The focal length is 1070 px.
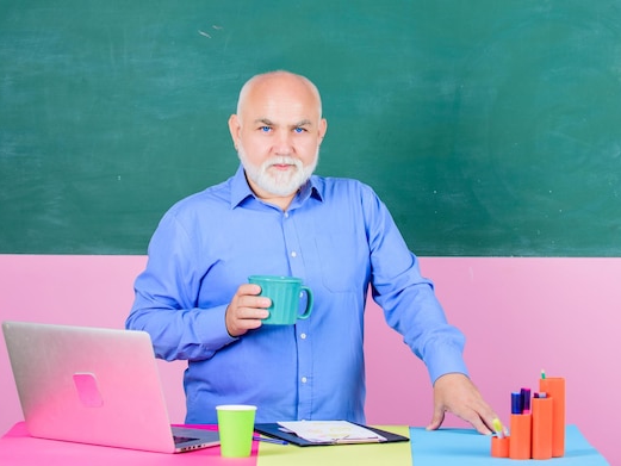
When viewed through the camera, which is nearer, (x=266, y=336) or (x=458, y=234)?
(x=266, y=336)

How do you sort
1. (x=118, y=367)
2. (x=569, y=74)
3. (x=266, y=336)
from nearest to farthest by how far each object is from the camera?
(x=118, y=367)
(x=266, y=336)
(x=569, y=74)

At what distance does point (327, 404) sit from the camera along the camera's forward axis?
2.53 metres

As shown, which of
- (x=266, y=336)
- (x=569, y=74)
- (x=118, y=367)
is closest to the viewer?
(x=118, y=367)

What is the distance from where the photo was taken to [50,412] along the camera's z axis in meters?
1.92

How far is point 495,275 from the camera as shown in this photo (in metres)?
3.42

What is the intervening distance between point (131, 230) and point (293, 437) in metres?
1.69

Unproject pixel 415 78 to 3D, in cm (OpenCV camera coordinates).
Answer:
(33, -49, 342)

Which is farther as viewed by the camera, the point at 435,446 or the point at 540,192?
the point at 540,192

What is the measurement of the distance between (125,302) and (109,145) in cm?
51

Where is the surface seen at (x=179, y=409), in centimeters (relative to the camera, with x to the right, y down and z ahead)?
(-43, 58, 352)

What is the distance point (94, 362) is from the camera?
1808 millimetres

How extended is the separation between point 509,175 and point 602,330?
57 centimetres

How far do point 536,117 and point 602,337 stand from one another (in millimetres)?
731

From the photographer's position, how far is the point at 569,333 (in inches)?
135

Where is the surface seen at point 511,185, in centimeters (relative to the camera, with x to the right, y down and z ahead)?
(64, -15, 341)

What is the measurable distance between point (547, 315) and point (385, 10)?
3.62 ft

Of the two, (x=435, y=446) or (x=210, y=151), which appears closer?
(x=435, y=446)

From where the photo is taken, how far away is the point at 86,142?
348 centimetres

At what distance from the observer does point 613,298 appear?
3401 mm

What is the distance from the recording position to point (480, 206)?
3419 millimetres

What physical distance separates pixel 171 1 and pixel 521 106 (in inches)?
46.2

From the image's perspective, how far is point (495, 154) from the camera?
341 centimetres
